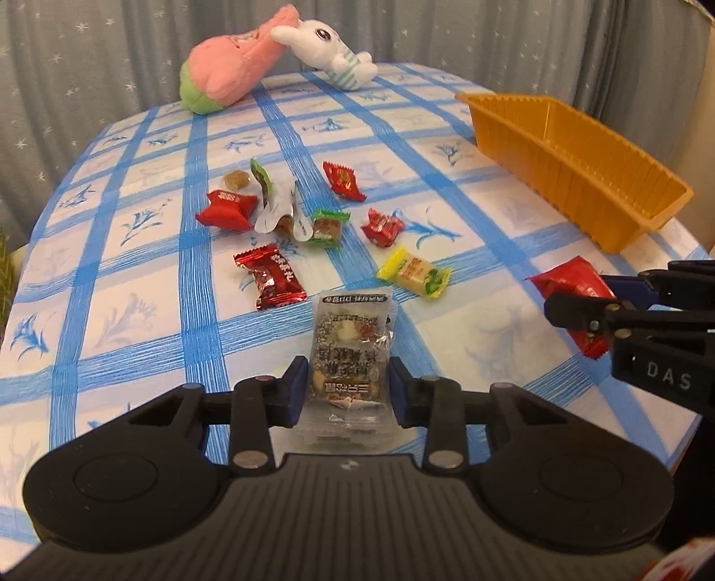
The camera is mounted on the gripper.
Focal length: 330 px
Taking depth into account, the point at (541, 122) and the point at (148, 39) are 78.4 cm apart.
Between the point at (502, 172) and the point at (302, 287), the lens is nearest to the point at (302, 287).
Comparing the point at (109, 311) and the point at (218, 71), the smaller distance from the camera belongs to the point at (109, 311).
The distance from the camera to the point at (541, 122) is 38.7 cm.
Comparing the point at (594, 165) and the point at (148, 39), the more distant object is the point at (148, 39).
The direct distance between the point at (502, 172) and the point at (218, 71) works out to 41.8 cm.
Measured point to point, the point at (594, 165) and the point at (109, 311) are 56.9 cm apart.
